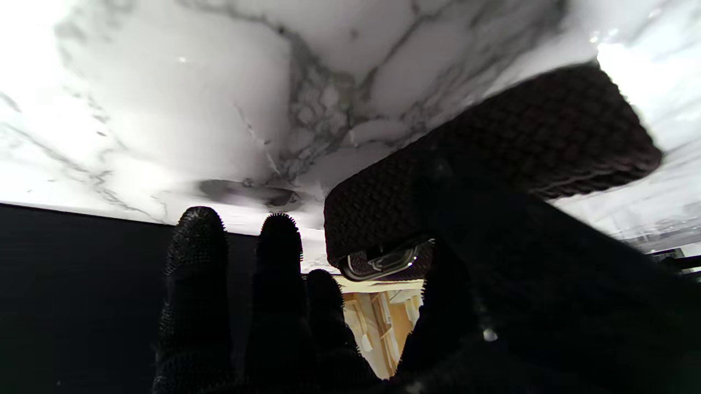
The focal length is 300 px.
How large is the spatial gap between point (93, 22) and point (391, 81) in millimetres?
66

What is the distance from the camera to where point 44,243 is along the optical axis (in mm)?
122

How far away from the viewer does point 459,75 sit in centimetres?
8.3

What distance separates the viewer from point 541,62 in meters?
0.080

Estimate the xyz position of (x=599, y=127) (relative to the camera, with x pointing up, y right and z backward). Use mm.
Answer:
(17, 59, -69)

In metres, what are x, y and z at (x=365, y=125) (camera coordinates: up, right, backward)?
(0.025, 0.007, -0.099)

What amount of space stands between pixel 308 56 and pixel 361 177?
0.056 meters

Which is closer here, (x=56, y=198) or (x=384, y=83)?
(x=384, y=83)

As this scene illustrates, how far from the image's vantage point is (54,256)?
0.403 ft

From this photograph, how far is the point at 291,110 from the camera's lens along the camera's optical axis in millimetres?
88

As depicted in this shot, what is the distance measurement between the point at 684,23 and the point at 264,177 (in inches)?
5.28

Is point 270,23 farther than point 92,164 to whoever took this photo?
No

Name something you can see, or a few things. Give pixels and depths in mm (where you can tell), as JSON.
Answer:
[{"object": "woven strap", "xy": [493, 159], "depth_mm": 80}, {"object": "metal buckle", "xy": [383, 262]}]

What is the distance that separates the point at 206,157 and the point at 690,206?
420 millimetres

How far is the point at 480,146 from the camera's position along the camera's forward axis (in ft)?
0.272

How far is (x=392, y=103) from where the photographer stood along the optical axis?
0.090 metres

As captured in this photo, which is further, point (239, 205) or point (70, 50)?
point (239, 205)

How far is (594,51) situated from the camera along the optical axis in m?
0.080
